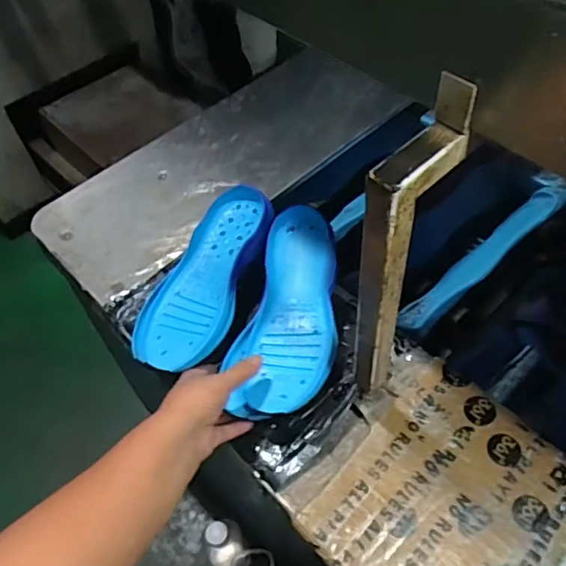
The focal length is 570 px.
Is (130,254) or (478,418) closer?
(478,418)

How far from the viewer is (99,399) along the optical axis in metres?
1.492

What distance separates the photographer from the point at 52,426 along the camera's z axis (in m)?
1.459

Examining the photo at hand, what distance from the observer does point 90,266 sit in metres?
0.769

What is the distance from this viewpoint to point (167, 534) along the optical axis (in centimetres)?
121.6

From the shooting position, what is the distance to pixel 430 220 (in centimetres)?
93.0

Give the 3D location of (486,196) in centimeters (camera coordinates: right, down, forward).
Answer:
(32.6, -13.9, 90.8)

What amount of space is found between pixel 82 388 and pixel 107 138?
64.8 centimetres

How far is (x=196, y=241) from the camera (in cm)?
69.9

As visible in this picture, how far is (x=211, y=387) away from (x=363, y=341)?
0.146 m

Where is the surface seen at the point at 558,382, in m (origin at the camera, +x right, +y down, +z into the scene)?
(0.327, 0.119, 0.674)

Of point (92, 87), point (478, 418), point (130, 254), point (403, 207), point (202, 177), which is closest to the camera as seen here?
point (403, 207)

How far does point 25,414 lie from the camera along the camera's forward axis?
1.477m

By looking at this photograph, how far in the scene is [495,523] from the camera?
545 millimetres

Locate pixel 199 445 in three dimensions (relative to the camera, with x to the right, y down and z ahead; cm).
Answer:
(-7.3, 14.2, 49.6)

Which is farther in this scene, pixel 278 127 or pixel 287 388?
pixel 278 127

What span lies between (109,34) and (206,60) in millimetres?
389

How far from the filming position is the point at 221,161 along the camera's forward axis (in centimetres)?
89.2

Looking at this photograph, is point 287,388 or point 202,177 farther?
point 202,177

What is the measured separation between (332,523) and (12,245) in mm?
1524

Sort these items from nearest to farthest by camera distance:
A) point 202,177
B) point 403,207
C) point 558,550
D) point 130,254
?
point 403,207
point 558,550
point 130,254
point 202,177

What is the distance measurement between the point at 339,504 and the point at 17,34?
1429 mm

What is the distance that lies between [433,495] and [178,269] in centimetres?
38.1
